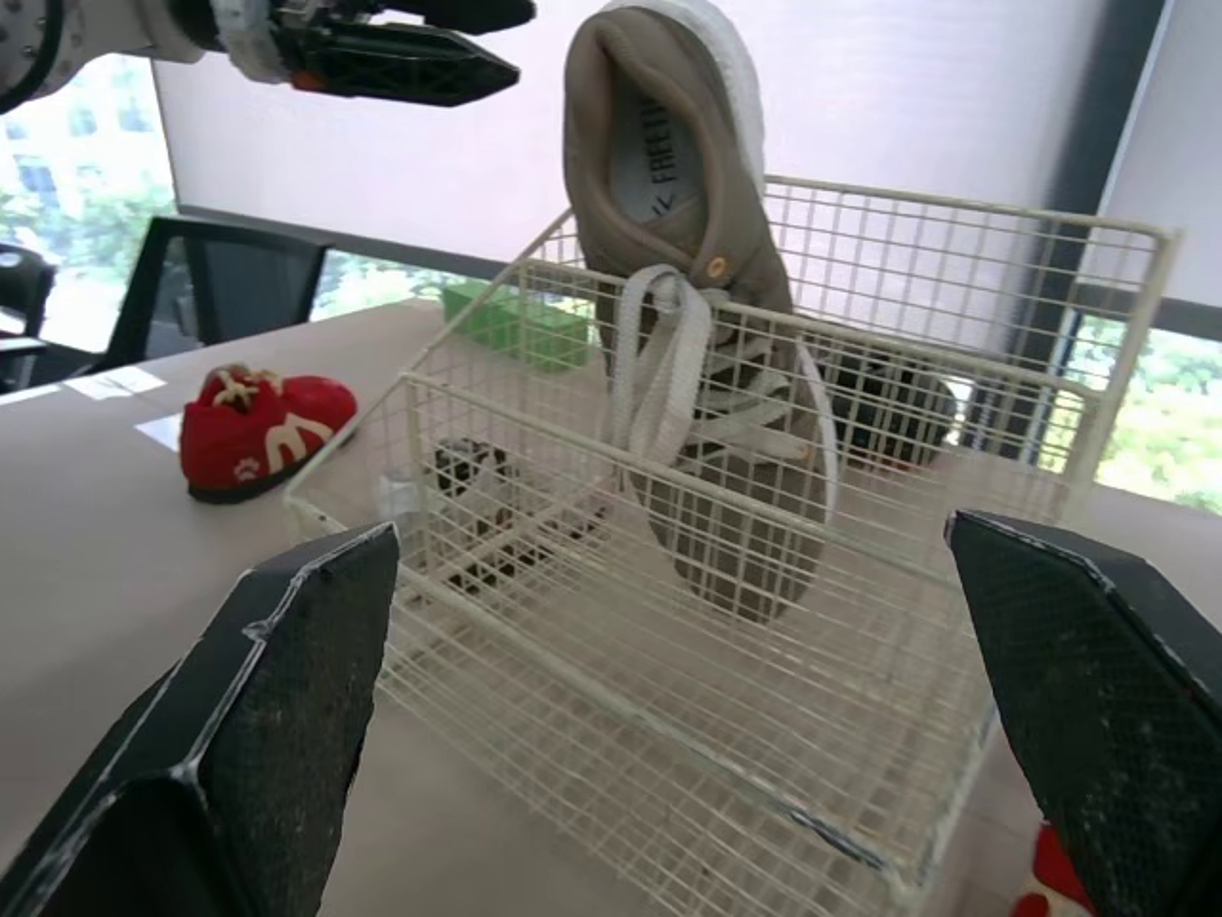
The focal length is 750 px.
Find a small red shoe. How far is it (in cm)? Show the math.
Pixel: (256, 425)
Edge pixels: (257, 496), (275, 375)
Size in the image = sqrt((275 - 257)**2 + (496 - 375)**2) = 122 px
Real size ~ 8.1 cm
Distance from the camera = focal length * real size / size in the image = 750 * 8.1 / 122 = 49.8 cm
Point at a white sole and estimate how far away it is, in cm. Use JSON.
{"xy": [728, 37], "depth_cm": 28.5}
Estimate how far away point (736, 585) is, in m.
0.331
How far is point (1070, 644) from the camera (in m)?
0.075
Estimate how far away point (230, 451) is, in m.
0.466
